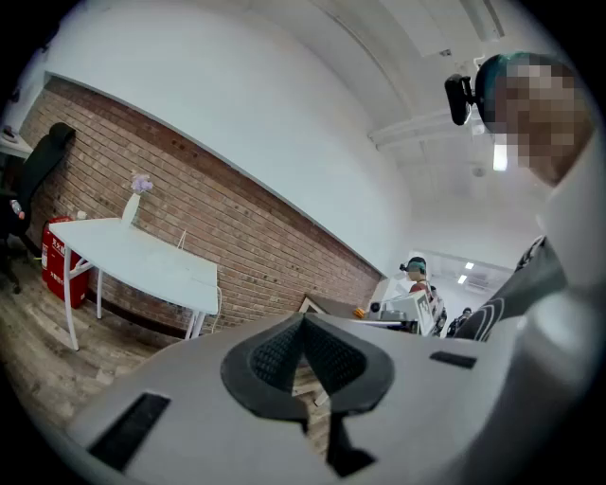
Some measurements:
The camera's distance to the surface at [363, 222] comes out to 162 cm.
The distance from the camera to the surface at [401, 188] is 211 cm.
The distance separating the surface at [398, 219] and the surface at [336, 260] is roughly 145 cm.
The straight-line distance between the surface at [401, 188] and the surface at [424, 158] is 63 cm.
The additional distance from the camera to the surface at [398, 219], beyond the surface at [333, 192], is 87 cm.
The distance from the camera to the surface at [339, 293] is 182 cm.
In camera coordinates, the surface at [336, 260] has a depth of 169 cm.
